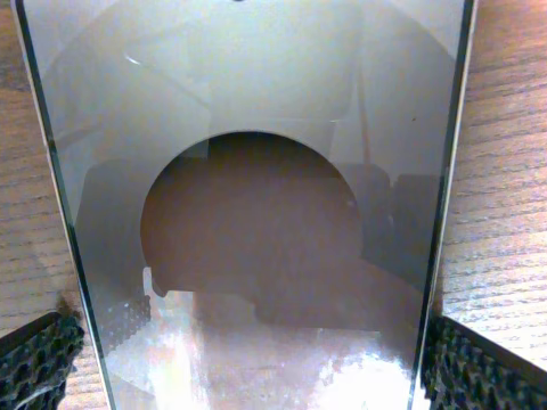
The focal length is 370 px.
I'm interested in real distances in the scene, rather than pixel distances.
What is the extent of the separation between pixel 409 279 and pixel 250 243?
0.116ft

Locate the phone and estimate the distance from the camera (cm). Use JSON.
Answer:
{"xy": [247, 171], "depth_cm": 7.1}

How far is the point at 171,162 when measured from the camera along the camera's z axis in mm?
70

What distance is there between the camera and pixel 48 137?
67 millimetres

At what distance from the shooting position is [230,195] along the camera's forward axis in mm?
73

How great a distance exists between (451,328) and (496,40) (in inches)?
2.50

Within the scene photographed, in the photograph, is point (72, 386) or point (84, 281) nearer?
point (84, 281)

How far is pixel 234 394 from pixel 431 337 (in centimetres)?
5.2

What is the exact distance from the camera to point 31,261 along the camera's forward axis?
0.281ft

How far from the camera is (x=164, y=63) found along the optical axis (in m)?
0.064

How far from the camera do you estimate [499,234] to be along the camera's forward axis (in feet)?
0.291

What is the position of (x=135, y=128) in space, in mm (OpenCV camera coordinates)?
(-26, -14, 67)

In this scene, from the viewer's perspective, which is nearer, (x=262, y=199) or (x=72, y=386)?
(x=262, y=199)

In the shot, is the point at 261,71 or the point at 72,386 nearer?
the point at 261,71

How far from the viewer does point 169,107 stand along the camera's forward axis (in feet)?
0.218

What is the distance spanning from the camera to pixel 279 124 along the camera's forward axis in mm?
68

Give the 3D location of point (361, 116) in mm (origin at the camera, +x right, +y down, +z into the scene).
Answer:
(16, -16, 69)

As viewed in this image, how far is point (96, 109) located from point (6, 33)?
0.085ft
